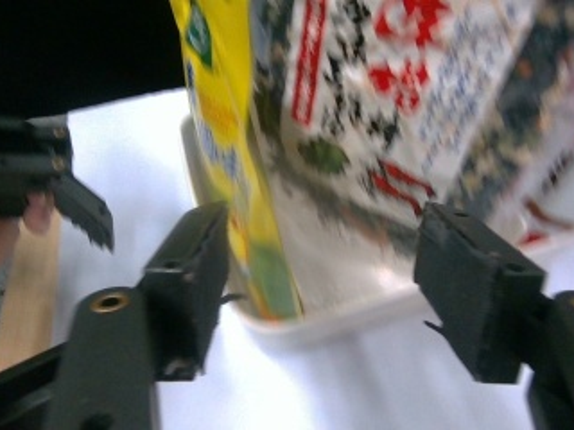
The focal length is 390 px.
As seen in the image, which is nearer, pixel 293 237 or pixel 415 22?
pixel 415 22

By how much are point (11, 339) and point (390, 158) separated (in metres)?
0.28

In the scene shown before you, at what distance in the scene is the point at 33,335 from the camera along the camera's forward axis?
264 mm

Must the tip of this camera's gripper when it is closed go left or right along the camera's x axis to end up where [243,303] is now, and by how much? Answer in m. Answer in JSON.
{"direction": "left", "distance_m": 0.030}

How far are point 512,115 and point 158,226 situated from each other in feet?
0.81

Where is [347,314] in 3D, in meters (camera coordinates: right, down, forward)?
(0.031, 0.051, 0.200)

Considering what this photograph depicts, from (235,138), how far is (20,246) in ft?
0.87

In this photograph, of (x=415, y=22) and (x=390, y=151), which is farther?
(x=390, y=151)

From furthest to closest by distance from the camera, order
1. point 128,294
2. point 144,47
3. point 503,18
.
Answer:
point 144,47
point 503,18
point 128,294

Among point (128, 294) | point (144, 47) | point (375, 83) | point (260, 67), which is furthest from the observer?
point (144, 47)

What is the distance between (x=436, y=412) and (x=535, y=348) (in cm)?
16.6

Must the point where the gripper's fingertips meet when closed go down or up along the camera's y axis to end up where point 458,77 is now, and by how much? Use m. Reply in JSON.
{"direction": "up", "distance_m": 0.064}

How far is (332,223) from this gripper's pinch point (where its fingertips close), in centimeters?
14.5

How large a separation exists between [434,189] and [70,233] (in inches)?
10.56

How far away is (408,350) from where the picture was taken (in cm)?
23.2

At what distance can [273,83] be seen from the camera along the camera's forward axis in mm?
218

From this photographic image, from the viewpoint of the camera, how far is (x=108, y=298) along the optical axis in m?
0.07

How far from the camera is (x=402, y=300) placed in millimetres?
211

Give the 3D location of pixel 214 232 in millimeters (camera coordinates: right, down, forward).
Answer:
(-16, 4, 86)

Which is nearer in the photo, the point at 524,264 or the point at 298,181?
the point at 524,264

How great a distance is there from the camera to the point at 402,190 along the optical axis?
0.21 meters

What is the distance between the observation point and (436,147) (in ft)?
0.60

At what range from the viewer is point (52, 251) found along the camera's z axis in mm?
301

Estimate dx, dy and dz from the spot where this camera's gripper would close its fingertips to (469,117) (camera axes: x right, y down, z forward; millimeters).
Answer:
(71, -49, 56)

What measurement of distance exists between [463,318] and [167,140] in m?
0.34

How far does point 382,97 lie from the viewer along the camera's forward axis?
183mm

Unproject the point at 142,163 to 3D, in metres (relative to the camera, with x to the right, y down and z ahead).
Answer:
(-0.132, -0.047, 0.354)
